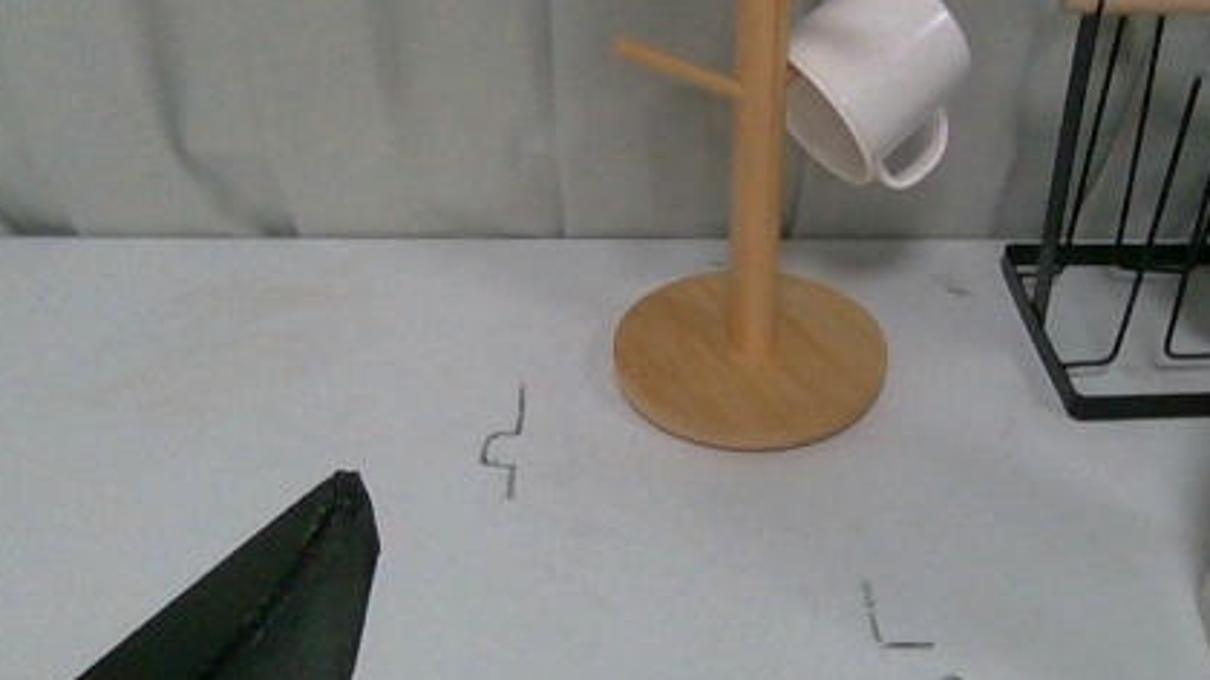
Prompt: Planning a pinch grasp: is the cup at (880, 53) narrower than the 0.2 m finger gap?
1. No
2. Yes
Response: 2

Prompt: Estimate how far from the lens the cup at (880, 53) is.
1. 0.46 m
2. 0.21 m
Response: 1

